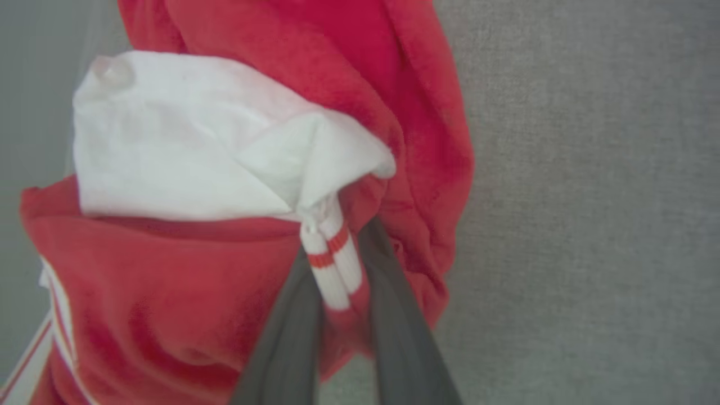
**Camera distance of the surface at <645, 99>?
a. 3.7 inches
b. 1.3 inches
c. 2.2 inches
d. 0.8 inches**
a

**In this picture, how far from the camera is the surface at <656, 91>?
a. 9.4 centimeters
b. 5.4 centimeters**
a

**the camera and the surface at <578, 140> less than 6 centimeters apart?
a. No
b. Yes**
a

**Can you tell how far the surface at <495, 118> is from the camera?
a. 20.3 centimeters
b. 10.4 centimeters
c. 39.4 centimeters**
b

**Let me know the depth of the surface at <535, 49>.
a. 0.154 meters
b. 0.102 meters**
b

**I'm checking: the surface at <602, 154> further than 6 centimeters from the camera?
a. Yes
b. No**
a

